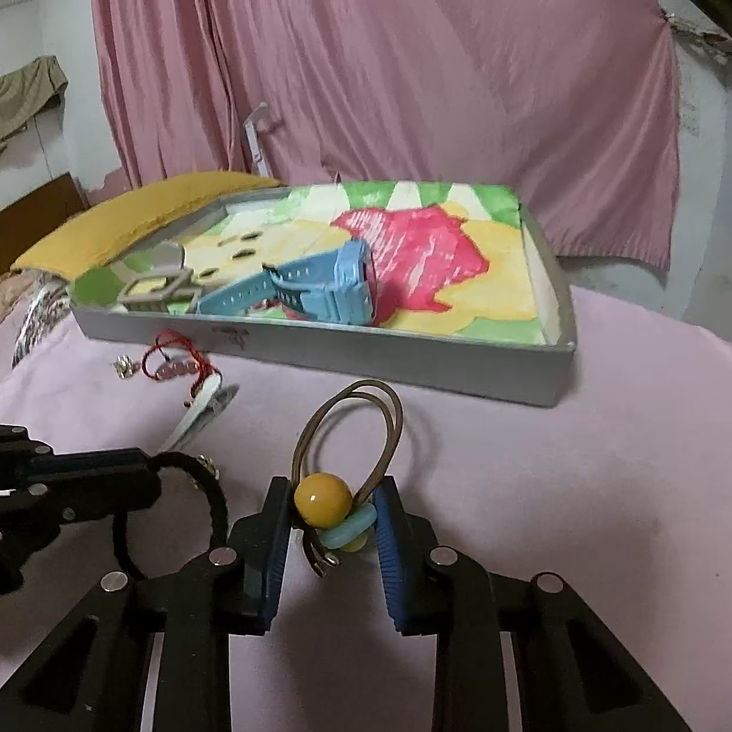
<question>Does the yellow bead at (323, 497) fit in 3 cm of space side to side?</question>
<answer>yes</answer>
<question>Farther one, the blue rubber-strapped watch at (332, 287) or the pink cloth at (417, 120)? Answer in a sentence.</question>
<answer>The pink cloth is more distant.</answer>
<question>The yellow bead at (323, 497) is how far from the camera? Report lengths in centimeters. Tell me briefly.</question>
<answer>Close to 10.8 cm.</answer>
